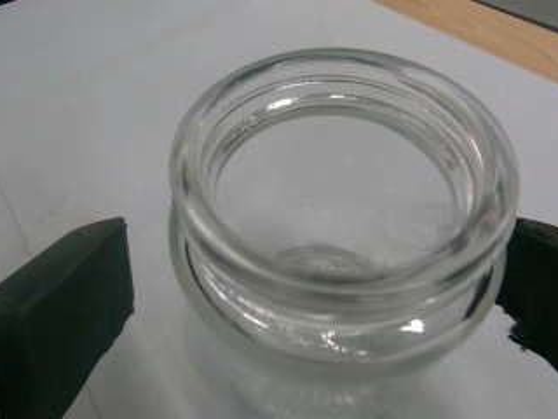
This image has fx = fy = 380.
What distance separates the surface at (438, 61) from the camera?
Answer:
257 mm
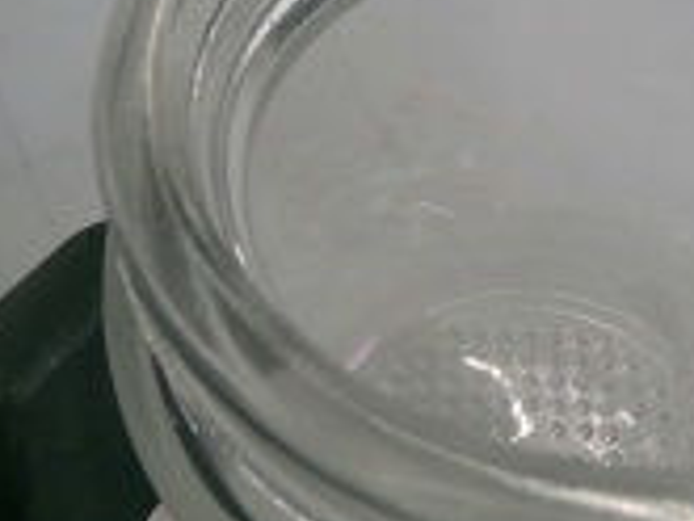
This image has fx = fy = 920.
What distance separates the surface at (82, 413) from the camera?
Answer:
76 mm
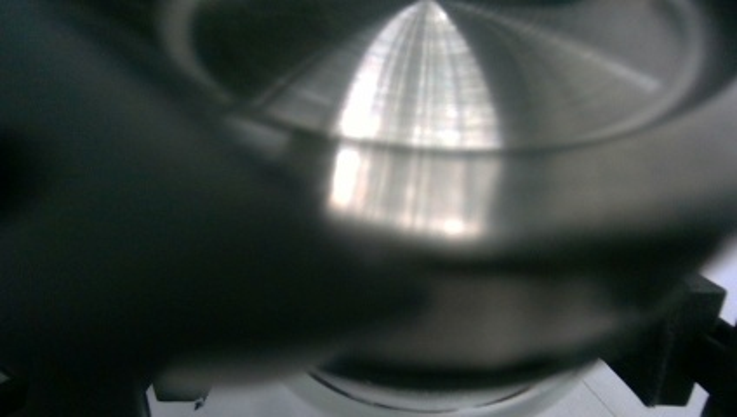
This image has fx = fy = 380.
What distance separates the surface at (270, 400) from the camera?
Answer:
176 mm
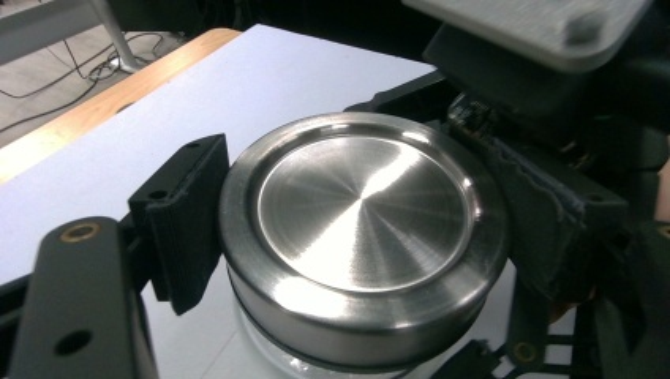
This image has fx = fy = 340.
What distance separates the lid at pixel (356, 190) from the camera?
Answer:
90 mm
